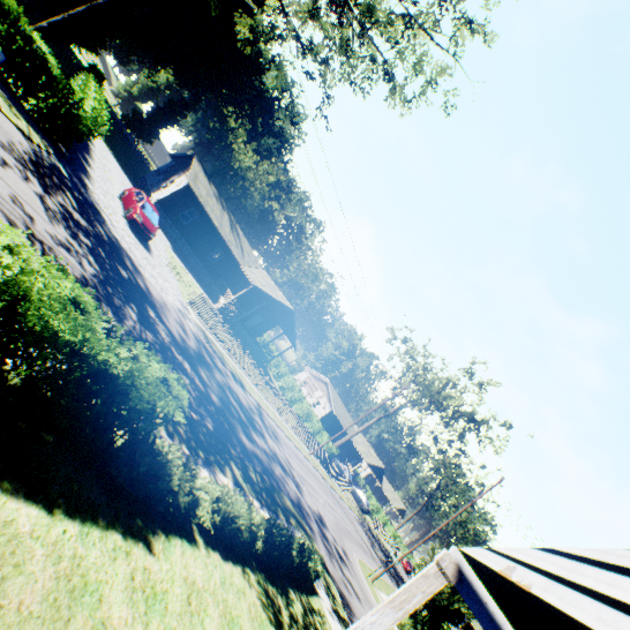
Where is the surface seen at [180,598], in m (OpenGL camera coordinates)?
(-2.38, -5.07, -6.68)

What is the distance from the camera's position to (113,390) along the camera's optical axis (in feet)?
19.7

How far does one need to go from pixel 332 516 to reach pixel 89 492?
2462cm

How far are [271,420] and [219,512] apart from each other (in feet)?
63.4

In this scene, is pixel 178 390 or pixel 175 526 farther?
pixel 175 526

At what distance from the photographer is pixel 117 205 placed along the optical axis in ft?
74.6

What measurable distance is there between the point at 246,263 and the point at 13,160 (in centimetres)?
3057

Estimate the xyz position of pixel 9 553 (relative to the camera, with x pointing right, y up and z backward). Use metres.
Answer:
(-3.56, -2.80, -4.49)

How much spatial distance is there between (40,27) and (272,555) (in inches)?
902

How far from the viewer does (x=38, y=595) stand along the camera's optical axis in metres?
4.48

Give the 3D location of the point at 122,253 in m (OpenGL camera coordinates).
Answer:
(-8.67, 2.78, -17.27)

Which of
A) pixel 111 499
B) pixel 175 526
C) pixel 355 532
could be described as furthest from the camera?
pixel 355 532

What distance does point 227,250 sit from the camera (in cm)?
4030

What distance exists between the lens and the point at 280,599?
1045cm

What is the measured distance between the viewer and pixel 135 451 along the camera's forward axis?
720cm

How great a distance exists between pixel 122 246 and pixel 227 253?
74.6 feet

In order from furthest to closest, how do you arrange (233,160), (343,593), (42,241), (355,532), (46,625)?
(233,160) > (355,532) > (343,593) > (42,241) > (46,625)

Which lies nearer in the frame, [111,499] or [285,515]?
[111,499]

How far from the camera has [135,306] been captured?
1438cm

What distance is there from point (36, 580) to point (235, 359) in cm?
2380

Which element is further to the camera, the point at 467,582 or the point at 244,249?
the point at 244,249

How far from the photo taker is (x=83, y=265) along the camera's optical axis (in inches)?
474

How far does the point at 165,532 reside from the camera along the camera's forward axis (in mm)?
7464
